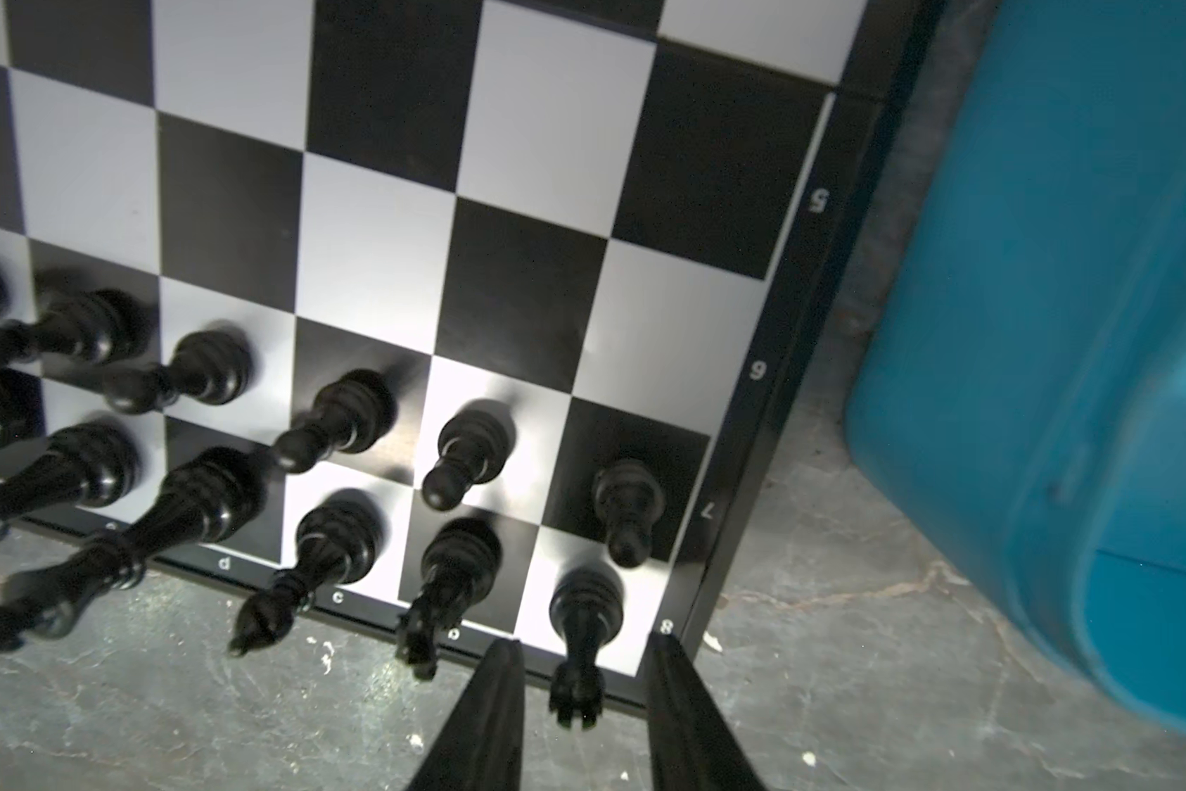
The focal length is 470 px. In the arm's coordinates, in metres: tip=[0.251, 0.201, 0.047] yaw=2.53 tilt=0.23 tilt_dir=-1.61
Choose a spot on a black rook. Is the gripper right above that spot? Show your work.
Black rook: at (584, 606)
Where the gripper would land: (577, 659)
Offset right in the image: about 0.000 m
Offset up in the image: about 0.000 m
Image right, in the arm's axes = (cos(yaw), sin(yaw)) = (cos(2.53), sin(2.53)) = (-0.819, 0.574)
Image up, in the arm's axes = (-sin(yaw), cos(yaw)) = (-0.574, -0.819)
Move = offset right * image right + offset up * image up = 0.000 * (-0.819, 0.574) + 0.000 * (-0.574, -0.819) = (0.000, 0.000) m
New position = tip + move = (0.251, 0.201) + (0.000, 0.000) = (0.251, 0.201) m
Distance to move = sqrt(0.000^2 + 0.000^2) = 0.000 m
Lined up (within 0.02 m)? 0.000 < 0.02, so yes
